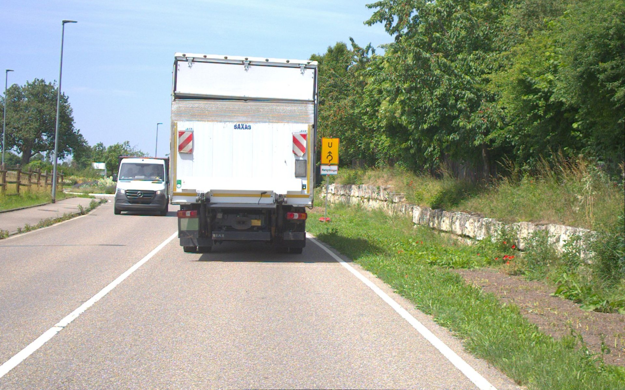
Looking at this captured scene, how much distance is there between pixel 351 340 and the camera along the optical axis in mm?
10628

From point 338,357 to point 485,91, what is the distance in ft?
61.0

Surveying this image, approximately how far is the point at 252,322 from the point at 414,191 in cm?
2717

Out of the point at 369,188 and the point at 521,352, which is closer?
the point at 521,352

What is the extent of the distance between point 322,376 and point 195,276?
8.54 meters

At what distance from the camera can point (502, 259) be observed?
21.3 metres

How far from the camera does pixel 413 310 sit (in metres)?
13.1

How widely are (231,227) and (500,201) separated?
953cm

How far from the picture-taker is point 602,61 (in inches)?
733

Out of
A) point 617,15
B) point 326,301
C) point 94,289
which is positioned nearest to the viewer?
point 326,301

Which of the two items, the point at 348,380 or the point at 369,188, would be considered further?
the point at 369,188

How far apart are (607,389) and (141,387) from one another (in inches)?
132

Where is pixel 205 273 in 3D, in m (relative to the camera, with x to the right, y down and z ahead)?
(-1.66, 1.30, 17.70)

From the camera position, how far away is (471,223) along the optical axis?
86.5 ft

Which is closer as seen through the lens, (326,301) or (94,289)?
(326,301)

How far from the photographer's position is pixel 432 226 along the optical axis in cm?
3103

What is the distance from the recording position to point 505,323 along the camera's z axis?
10992mm

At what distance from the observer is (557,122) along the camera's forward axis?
2377 cm

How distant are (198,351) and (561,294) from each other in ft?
25.2

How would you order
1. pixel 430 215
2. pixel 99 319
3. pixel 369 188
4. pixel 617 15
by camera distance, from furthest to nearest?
pixel 369 188 → pixel 430 215 → pixel 617 15 → pixel 99 319

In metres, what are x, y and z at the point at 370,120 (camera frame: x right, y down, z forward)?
(2.31, -2.70, 43.01)

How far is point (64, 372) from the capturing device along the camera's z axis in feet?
28.3

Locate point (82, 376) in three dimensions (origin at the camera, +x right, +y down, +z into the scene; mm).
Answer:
(-1736, 1405, 8489)
